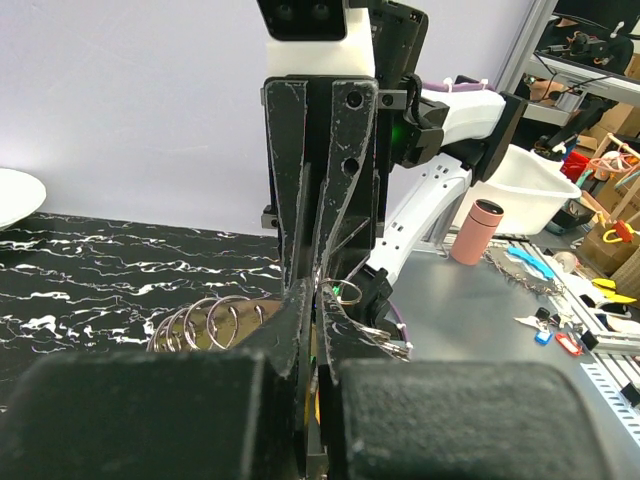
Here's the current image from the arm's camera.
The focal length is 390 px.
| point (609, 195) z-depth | 328.4 centimeters. |
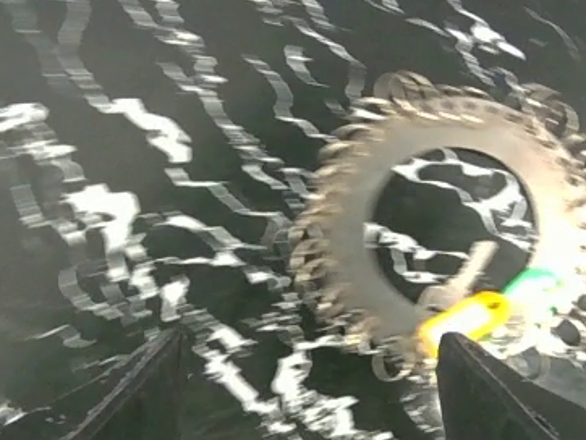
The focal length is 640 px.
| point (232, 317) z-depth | 34.1 centimeters. |
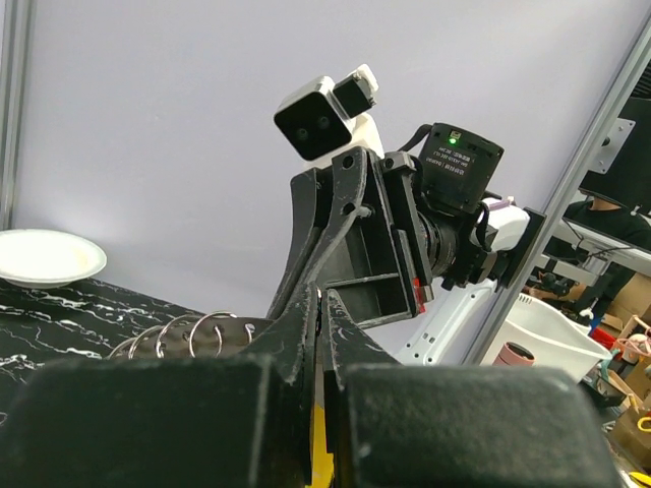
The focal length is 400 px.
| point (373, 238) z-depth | 22.5 centimeters. |
